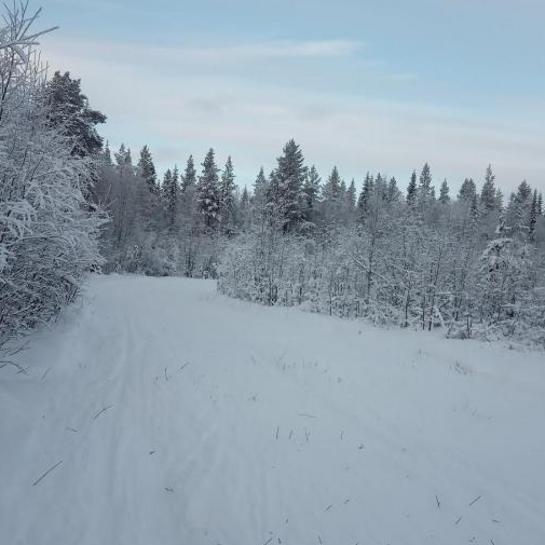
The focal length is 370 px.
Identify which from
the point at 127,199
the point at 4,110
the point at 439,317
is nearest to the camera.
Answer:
the point at 4,110

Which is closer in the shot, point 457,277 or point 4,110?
point 4,110

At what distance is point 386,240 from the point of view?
20246mm

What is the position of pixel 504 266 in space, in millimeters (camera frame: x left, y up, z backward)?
(-14006, 360, -22584)

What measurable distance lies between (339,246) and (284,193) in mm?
19143

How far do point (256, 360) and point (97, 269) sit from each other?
544cm

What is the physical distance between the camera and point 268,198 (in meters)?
34.4

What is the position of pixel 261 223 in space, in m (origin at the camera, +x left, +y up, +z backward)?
(0.71, 3.11, -24.07)

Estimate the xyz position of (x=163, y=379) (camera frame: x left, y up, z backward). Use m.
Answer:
(2.34, -2.30, -7.77)

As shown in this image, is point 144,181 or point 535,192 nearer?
point 144,181

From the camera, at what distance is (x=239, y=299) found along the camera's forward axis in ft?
77.9

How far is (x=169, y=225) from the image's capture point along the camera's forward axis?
190 ft

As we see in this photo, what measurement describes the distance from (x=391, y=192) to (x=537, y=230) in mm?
58598

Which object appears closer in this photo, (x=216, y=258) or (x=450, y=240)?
(x=450, y=240)

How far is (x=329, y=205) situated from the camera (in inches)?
2600

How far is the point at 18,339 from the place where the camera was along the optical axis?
8379mm

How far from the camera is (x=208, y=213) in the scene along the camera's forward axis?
168 ft

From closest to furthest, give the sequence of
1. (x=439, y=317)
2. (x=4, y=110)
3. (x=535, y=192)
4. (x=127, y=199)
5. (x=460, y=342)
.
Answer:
(x=4, y=110), (x=460, y=342), (x=439, y=317), (x=127, y=199), (x=535, y=192)

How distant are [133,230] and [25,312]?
33.8 meters

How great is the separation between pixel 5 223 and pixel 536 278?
31793mm

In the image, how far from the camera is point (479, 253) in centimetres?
2739

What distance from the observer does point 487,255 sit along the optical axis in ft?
74.3

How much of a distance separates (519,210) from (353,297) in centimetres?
2929
